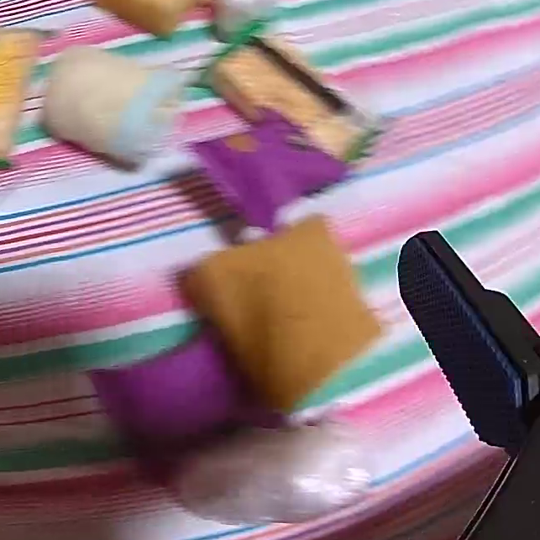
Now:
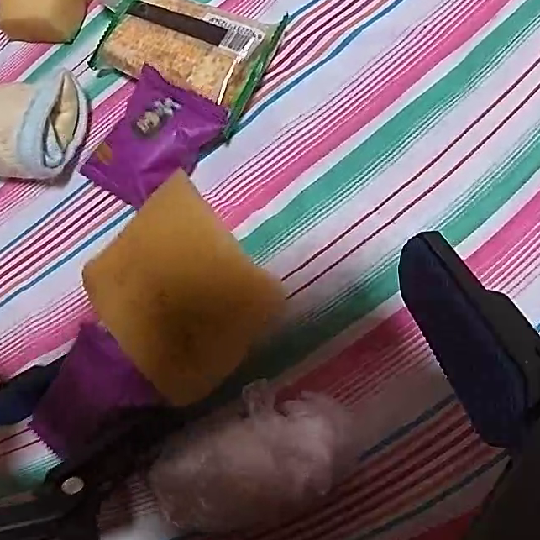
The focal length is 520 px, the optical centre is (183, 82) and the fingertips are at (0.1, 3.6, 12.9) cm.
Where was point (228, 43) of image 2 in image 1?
[345, 117]
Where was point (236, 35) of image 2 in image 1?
[353, 113]
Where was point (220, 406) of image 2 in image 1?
[284, 418]
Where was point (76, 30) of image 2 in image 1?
[172, 30]
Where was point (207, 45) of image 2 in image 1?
[328, 110]
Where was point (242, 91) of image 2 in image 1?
[347, 160]
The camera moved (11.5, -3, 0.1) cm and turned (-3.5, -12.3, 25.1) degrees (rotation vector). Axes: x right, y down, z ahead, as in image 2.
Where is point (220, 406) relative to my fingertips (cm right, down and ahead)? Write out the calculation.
Match in image 1: (284, 418)
Lens distortion: too large to triangulate
Estimated depth: about 16.9 cm
Right of the camera: about 1.4 cm
Down from the camera: about 12.3 cm
Offset = (right, down, depth) - fingertips = (1.4, 12.3, 16.9) - (0.1, 3.6, 12.9) = (1.3, 8.7, 4.0) cm
Between the fingers? no
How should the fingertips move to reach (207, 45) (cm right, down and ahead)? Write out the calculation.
Match in image 1: (328, 110)
Lens distortion: small
Corrected for the turn = (328, 110) rotated by (3.5, 12.3, -25.1) degrees = (446, -15)
Shift in x = 446 - 207 = 239 px
Pixels from centre = 446 - 183 = 263 px
Depth = (focal length * move right - pixels from centre * move ahead) / shift = (520 * 11.5 - 263 * 0.1) / 239 = (5980 - 26.3) / 239 = 5953.7 / 239 = 24.9 cm
Right of the camera = (x - centre x) * depth / focal length = (207 - 183) * 24.9 / 520 = 1.1 cm
Down from the camera = (y - centre y) * depth / focal length = (45 - 82) * 24.9 / 520 = -1.8 cm
Offset = (right, down, depth) - fingertips = (1.1, -1.8, 24.9) - (0.1, 3.6, 12.9) = (1.0, -5.4, 12.0) cm
Between the fingers? no
